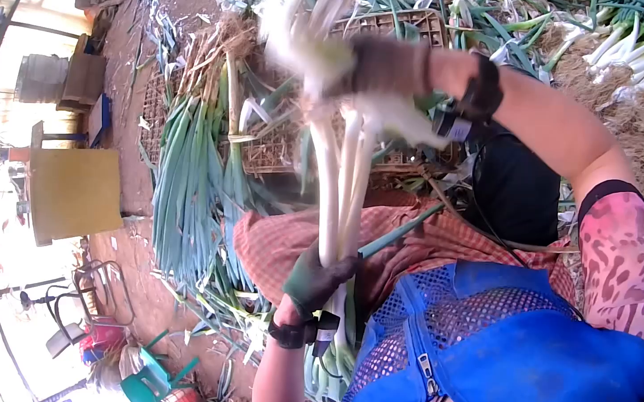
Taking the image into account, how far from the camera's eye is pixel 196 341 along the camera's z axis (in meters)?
1.328

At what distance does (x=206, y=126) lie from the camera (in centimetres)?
75.5

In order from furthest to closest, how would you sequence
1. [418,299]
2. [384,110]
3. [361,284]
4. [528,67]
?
[528,67] > [361,284] > [418,299] > [384,110]

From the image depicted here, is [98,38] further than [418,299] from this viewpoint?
Yes

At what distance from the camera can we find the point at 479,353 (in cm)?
17.9

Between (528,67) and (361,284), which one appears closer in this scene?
(361,284)

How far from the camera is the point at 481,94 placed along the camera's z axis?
0.681 ft

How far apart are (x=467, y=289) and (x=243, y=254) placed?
1.266ft

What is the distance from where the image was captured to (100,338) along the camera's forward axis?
5.501ft

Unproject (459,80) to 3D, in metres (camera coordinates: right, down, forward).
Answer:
(0.126, -0.110, 0.211)

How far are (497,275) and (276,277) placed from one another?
1.178ft

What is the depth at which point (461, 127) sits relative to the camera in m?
0.254

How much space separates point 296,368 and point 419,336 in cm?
20.5

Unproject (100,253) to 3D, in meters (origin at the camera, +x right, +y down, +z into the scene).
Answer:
(-1.946, 0.471, 1.786)

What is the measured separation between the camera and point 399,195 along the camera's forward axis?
756mm

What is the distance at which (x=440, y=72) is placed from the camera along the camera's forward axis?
0.215 m

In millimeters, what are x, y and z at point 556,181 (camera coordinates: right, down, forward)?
(393, -29, 331)

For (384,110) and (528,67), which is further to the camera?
(528,67)

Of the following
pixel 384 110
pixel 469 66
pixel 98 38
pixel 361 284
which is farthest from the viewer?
pixel 98 38

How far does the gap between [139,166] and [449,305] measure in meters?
1.746

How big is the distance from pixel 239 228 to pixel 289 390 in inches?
13.16

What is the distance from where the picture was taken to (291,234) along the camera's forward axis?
1.671 feet

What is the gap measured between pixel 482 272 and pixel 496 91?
0.218 metres
